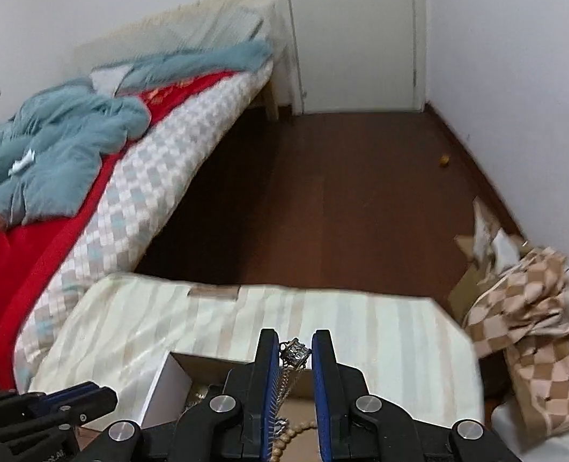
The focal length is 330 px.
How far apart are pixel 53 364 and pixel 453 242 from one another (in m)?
1.232

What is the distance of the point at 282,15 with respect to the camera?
71.00 inches

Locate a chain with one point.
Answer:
[292,372]

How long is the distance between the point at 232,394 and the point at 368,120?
219.4cm

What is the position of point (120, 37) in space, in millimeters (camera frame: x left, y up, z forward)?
(1178, 1408, 1871)

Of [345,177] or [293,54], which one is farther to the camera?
[293,54]

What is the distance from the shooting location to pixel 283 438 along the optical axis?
287 millimetres

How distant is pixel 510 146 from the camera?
1.023 meters

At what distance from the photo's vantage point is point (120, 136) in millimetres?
808

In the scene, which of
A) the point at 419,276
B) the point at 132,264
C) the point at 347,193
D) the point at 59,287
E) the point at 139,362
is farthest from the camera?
the point at 347,193

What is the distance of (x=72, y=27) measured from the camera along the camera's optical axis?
1825 mm

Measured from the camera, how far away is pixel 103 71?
6.215 feet

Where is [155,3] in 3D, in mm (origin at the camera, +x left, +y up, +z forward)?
(888, 1581, 1756)

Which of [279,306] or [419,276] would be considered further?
[419,276]

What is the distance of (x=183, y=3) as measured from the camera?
175.7cm

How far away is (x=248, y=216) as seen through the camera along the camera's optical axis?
1383 mm

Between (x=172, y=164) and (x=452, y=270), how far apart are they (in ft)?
3.056

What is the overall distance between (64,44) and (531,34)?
295.9 cm
